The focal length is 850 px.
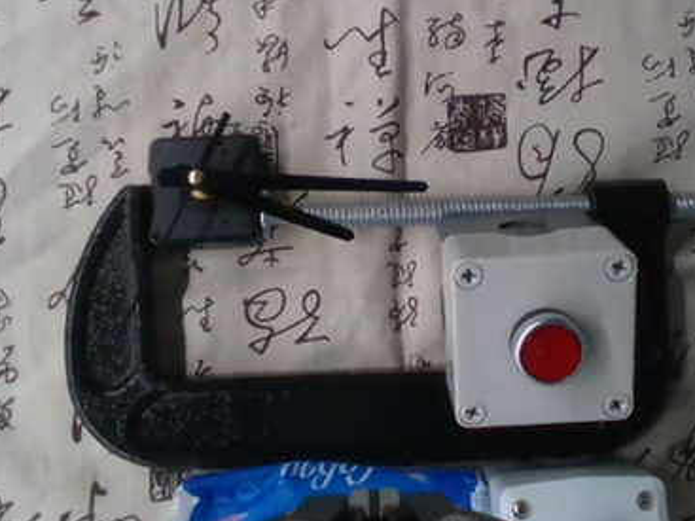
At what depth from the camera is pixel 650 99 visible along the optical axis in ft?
1.361

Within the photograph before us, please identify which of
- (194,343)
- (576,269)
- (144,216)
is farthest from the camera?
(194,343)

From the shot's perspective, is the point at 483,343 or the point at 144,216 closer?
the point at 483,343

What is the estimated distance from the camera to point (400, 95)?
42.0cm

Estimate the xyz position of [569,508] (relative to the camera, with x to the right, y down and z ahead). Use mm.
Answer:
(89, 100, 339)

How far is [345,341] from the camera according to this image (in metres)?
0.412

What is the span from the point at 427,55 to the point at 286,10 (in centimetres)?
7.3

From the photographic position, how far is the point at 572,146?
0.414m

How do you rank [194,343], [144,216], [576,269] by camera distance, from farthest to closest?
[194,343] > [144,216] > [576,269]

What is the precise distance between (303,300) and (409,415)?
0.275ft

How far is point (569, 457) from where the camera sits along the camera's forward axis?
1.192 ft

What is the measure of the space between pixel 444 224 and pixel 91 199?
0.563 feet

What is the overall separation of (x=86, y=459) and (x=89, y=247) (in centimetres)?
10.5

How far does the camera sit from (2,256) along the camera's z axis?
420 mm

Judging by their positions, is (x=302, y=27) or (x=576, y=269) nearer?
(x=576, y=269)

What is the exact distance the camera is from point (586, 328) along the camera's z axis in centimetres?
31.6

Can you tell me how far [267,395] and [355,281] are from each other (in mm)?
75

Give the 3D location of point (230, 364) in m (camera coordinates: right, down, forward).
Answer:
(-0.056, 0.050, 0.413)

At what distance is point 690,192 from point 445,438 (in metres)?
0.171

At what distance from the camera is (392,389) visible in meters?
0.367

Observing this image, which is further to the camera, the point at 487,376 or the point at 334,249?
the point at 334,249

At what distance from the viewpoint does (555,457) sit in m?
0.362

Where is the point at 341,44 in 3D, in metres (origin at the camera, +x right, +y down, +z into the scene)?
(-0.003, -0.106, 0.424)
